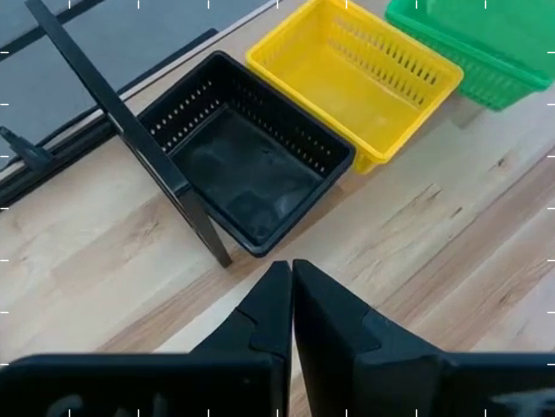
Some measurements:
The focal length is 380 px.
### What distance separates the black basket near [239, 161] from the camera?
about 38.3 cm

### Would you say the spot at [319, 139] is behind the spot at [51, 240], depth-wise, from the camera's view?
no

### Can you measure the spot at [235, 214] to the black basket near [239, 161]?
about 5.4 cm

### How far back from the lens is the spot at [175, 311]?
about 36.3 cm

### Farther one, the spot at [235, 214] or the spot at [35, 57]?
the spot at [35, 57]

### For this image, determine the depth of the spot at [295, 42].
about 38.6 cm

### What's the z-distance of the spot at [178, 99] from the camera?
about 33.7 cm

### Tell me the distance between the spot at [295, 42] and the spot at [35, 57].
about 166.8 cm

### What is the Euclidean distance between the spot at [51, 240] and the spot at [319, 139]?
about 29.6 cm

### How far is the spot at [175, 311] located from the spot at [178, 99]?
about 19.7 cm

